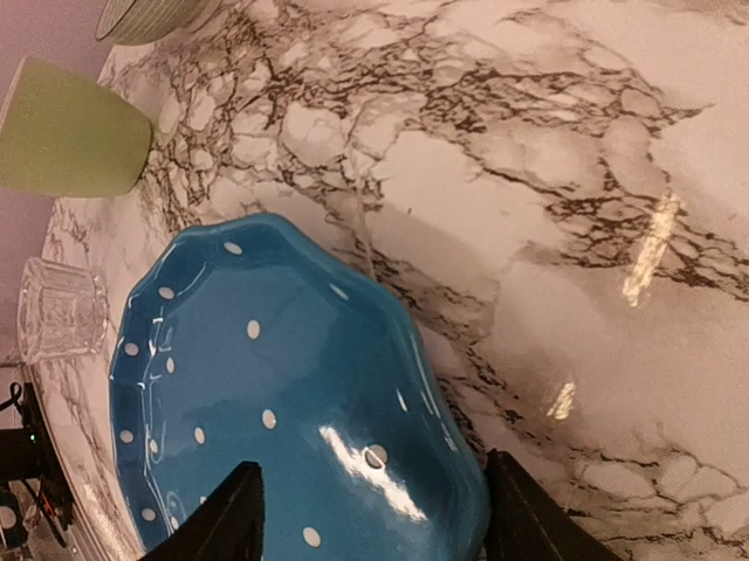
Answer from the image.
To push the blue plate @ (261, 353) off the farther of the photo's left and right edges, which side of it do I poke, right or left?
left

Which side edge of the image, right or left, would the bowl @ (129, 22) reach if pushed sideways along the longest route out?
right

